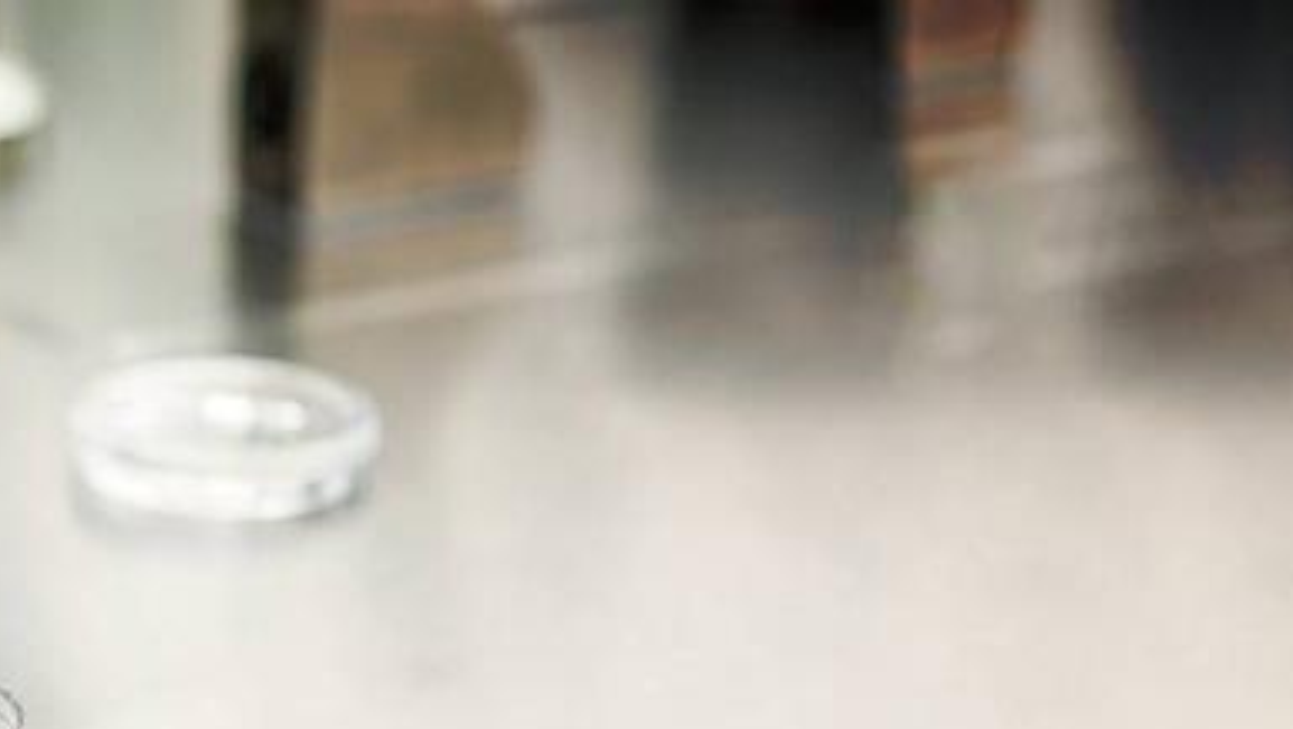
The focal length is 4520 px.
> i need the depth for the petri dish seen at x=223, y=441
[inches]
24.9
